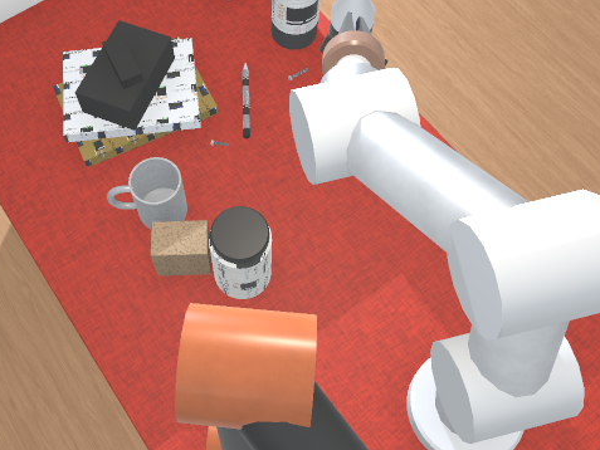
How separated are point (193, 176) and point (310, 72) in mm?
261

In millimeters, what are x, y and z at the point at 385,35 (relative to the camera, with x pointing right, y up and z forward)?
(228, 505, 1985)

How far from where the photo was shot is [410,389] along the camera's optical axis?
38.22 inches

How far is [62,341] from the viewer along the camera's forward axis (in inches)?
63.68

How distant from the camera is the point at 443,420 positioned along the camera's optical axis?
94.1 centimetres

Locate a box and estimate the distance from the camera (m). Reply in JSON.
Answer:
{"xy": [107, 86], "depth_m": 1.046}

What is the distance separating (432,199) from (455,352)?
0.18 metres

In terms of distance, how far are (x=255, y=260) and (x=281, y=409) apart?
41.8 cm

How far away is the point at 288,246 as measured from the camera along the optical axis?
106.8 centimetres

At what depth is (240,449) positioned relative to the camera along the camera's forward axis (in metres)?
0.67

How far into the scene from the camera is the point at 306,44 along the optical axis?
1203 millimetres

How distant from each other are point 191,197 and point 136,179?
0.329ft

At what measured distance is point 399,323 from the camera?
103.2cm

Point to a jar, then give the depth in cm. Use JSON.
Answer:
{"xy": [240, 252], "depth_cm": 90.4}

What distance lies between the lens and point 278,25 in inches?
45.86

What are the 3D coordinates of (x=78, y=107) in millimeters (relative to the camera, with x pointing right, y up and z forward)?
(-334, 178, 1094)
